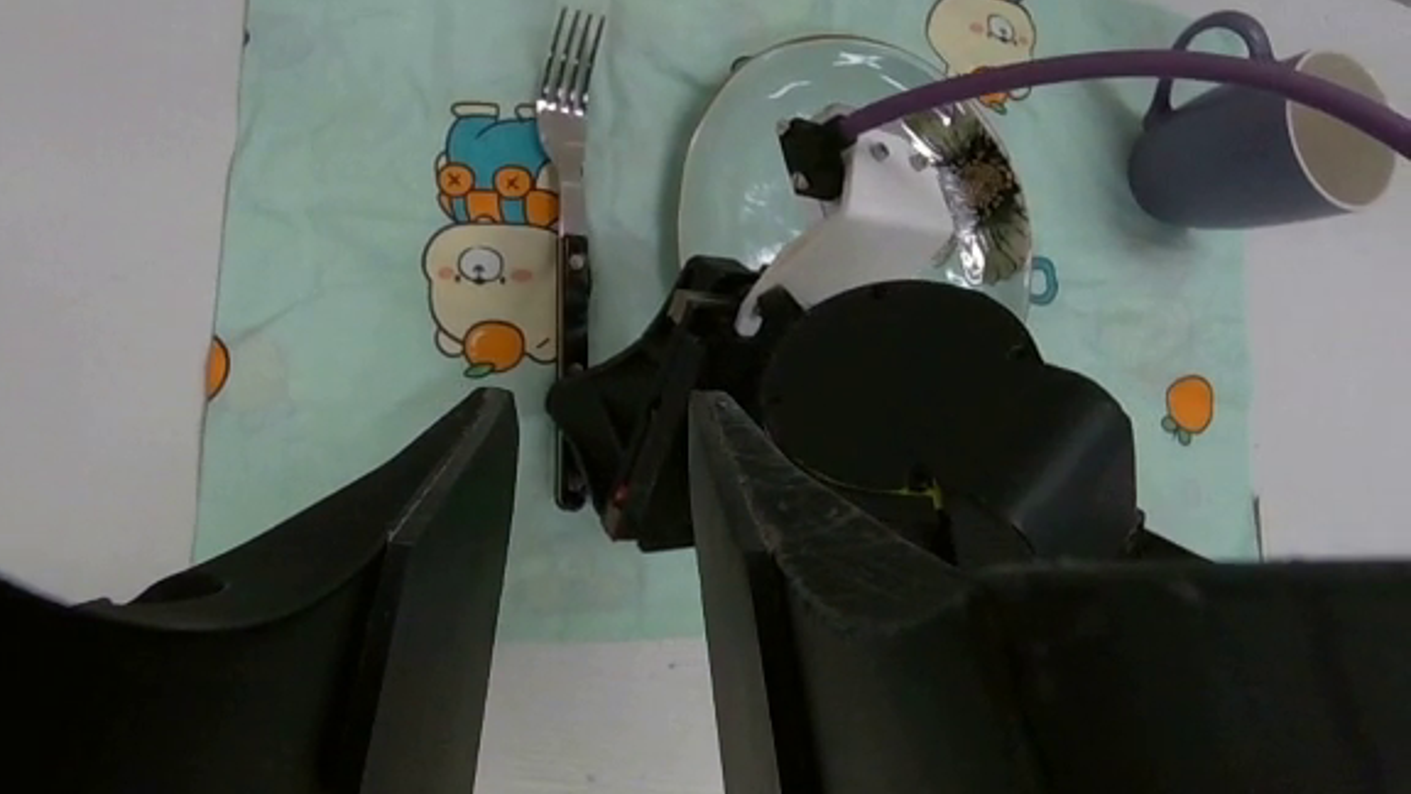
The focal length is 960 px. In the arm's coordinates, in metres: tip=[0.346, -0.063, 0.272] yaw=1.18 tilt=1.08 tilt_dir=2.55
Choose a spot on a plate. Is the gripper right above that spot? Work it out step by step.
Plate: pixel (738, 214)
Spot straight below the gripper: (399, 438)
Error right in the picture ≈ 0.150 m
Error up in the picture ≈ 0.103 m
Picture right, in the arm's axes = (cos(yaw), sin(yaw)) = (cos(1.18), sin(1.18)) = (0.381, 0.925)
Picture up, in the arm's axes = (-sin(yaw), cos(yaw)) = (-0.925, 0.381)
Move = error right × picture right + error up × picture up = 0.150 × (0.381, 0.925) + 0.103 × (-0.925, 0.381) = (-0.038, 0.178) m
New position = tip + move = (0.346, -0.063) + (-0.038, 0.178) = (0.308, 0.115) m
Distance to move = √((-0.038)² + 0.178²) = 0.182 m
Lined up (within 0.02 m)? 0.182 ≥ 0.02, so no
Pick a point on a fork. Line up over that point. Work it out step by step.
Fork: pixel (574, 42)
Spot straight below the gripper: (399, 438)
Error right in the picture ≈ 0.071 m
Error up in the picture ≈ 0.176 m
Picture right, in the arm's axes = (cos(yaw), sin(yaw)) = (cos(1.18), sin(1.18)) = (0.381, 0.925)
Picture up, in the arm's axes = (-sin(yaw), cos(yaw)) = (-0.925, 0.381)
Move = error right × picture right + error up × picture up = 0.071 × (0.381, 0.925) + 0.176 × (-0.925, 0.381) = (-0.136, 0.133) m
New position = tip + move = (0.346, -0.063) + (-0.136, 0.133) = (0.210, 0.070) m
Distance to move = √((-0.136)² + 0.133²) = 0.190 m
Lined up already (within 0.02 m)? 0.190 ≥ 0.02, so no
